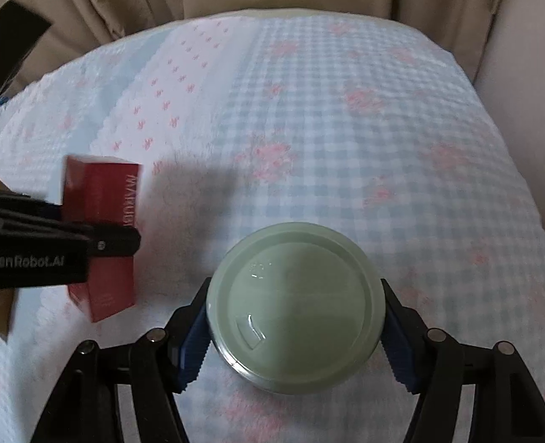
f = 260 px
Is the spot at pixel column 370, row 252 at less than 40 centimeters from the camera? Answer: yes
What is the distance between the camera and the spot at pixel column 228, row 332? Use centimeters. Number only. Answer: 9.1
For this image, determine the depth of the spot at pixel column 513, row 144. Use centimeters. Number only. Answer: 31.2
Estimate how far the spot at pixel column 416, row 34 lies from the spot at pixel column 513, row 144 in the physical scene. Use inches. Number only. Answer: 11.1
